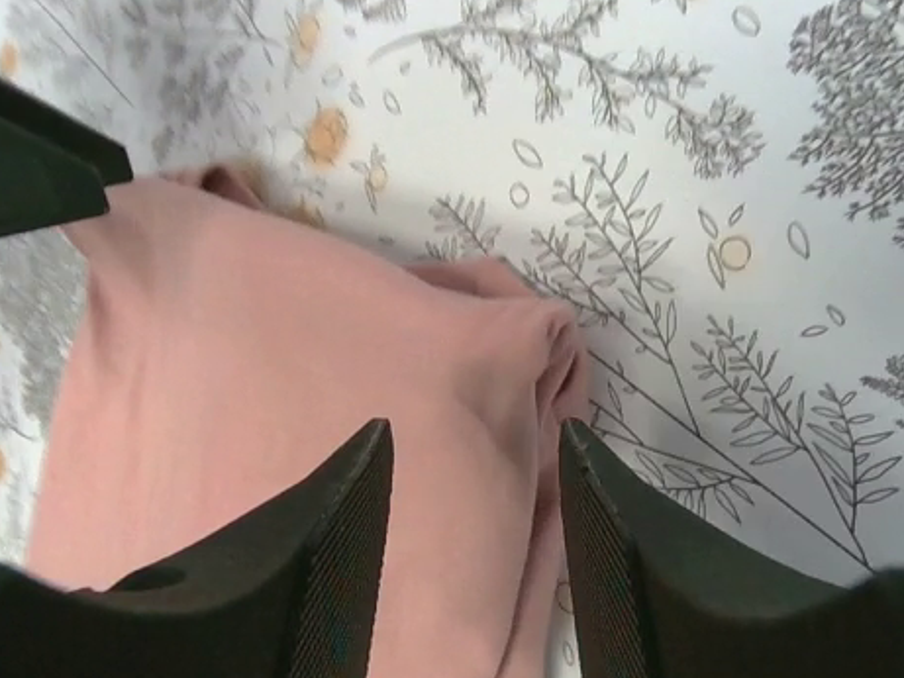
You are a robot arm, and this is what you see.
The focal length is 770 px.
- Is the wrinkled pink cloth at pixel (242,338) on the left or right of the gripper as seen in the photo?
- The wrinkled pink cloth at pixel (242,338)? left.
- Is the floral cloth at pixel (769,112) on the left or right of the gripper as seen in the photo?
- The floral cloth at pixel (769,112)? right.
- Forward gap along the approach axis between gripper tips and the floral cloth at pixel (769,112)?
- About 6.5cm.
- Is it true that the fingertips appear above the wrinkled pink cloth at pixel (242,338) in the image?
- No.
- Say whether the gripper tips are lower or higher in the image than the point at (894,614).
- In the image, the gripper tips appear higher than the point at (894,614).
